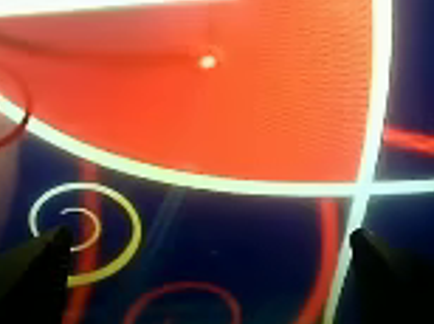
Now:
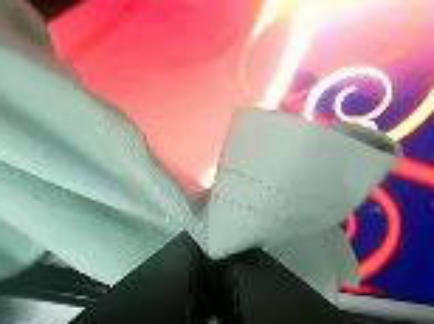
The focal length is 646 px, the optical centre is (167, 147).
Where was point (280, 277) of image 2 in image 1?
on the gripper
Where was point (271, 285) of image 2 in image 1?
on the gripper
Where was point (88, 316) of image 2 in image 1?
on the gripper
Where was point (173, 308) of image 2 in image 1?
on the gripper
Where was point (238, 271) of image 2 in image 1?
on the gripper
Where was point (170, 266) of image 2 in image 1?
on the gripper
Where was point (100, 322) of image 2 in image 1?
on the gripper
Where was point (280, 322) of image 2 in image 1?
on the gripper
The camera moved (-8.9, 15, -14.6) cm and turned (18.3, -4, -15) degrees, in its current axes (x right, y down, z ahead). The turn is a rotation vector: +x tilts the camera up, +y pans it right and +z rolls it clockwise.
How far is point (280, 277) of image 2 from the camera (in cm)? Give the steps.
Match in image 1: it moves with the camera, so can't triangulate
Estimated depth ≈ 12.9 cm
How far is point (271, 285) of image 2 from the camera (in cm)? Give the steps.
Match in image 1: it moves with the camera, so can't triangulate
Estimated depth ≈ 12.4 cm
